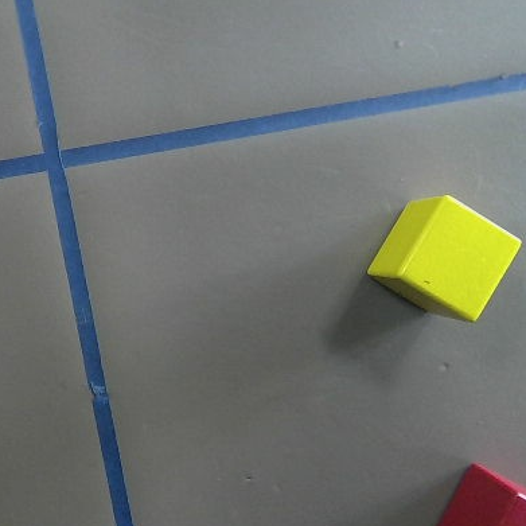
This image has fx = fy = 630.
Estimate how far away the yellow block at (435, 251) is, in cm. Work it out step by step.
Real span: about 6.3 cm
Opposite edges: (394, 227), (496, 288)
Span in the image = sqrt((496 - 394)^2 + (288 - 227)^2) = 119 px
Distance from the camera = focal length * real span / span in the image = 630 * 6.3 / 119 = 33.4 cm
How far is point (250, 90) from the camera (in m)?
0.355
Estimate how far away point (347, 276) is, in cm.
36.7
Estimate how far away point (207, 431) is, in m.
0.367
